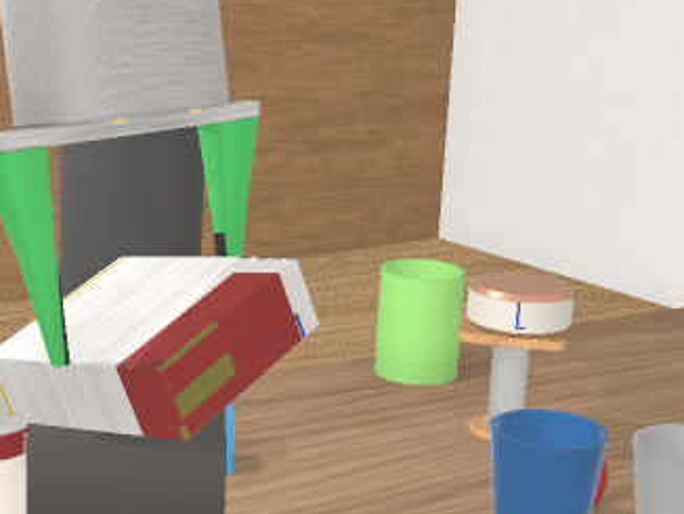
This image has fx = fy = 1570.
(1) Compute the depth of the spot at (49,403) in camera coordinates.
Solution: 51.7 cm
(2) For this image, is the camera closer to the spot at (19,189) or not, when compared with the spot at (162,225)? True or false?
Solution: true
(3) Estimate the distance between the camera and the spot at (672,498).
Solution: 106.2 cm
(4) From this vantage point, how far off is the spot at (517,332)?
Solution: 126.7 cm
